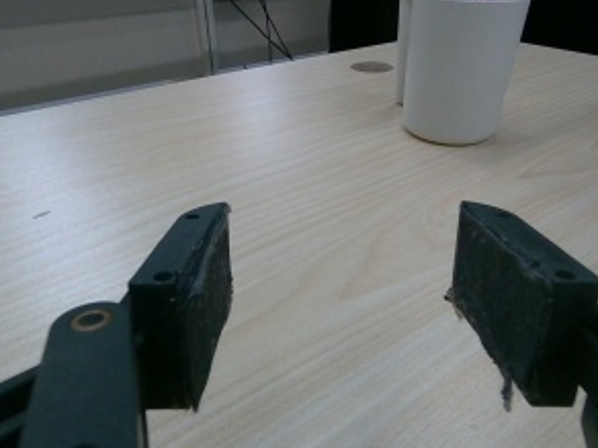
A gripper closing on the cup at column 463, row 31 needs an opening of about 6.7 cm.
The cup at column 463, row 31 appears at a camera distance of 27.3 cm.
